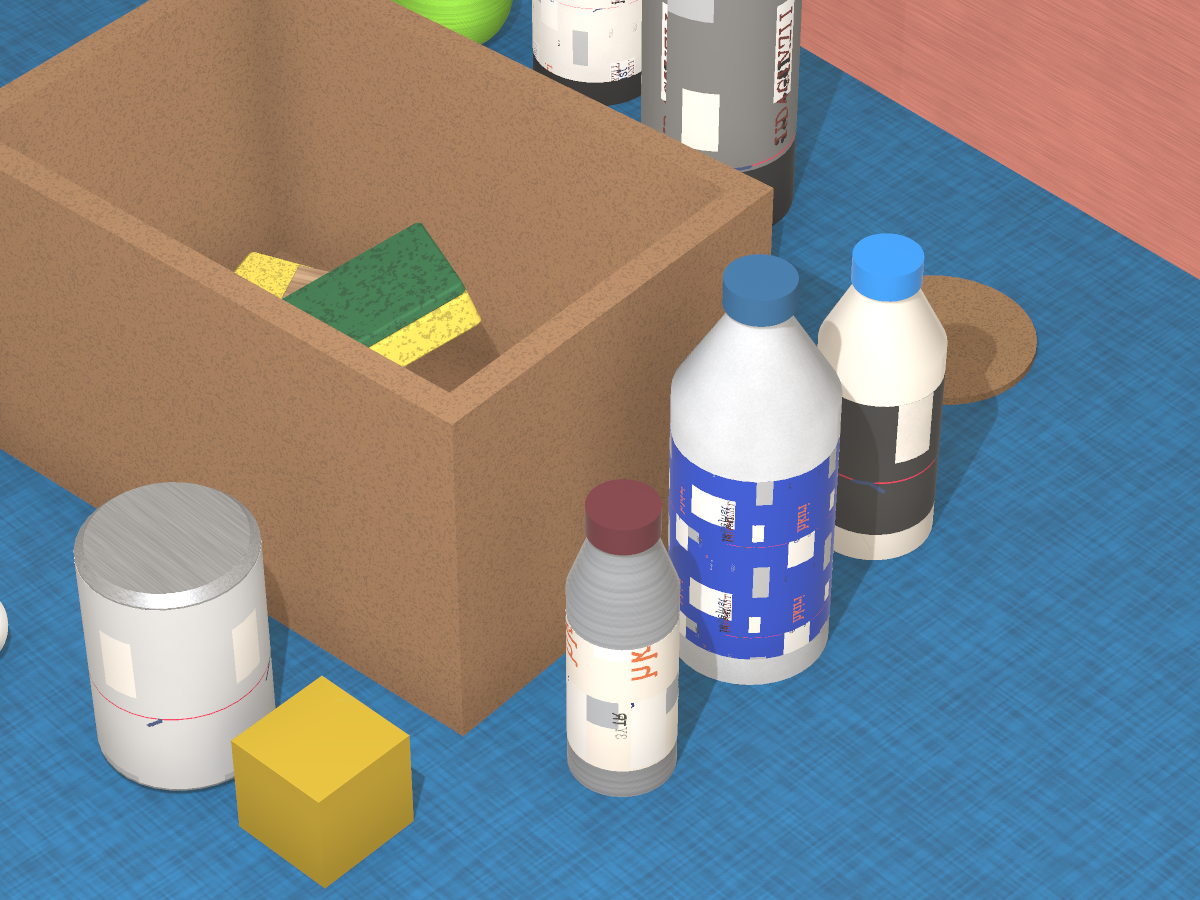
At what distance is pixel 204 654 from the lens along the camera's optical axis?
139.1 centimetres

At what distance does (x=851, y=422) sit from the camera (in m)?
1.500

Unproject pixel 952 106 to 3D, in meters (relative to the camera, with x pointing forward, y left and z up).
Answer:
(2.026, -0.203, 0.197)

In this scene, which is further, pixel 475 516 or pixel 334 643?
pixel 334 643

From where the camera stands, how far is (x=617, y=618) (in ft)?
4.512

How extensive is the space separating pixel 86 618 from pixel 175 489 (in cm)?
6.3

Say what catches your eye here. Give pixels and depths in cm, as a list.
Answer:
- can (174, 631): 137.8 cm
- cube (323, 781): 137.7 cm

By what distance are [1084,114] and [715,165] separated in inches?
20.28

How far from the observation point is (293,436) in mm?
1434

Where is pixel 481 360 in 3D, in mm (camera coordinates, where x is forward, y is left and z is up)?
(1648, 55, 42)

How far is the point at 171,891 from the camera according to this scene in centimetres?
140.0

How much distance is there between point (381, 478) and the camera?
1.407 metres

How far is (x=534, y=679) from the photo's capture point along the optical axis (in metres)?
1.491

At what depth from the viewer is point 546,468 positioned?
4.673 feet

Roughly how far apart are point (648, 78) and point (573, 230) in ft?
0.532

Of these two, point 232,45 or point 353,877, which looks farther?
point 232,45

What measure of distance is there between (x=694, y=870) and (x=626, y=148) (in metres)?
0.311

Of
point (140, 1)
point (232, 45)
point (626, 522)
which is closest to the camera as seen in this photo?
point (626, 522)
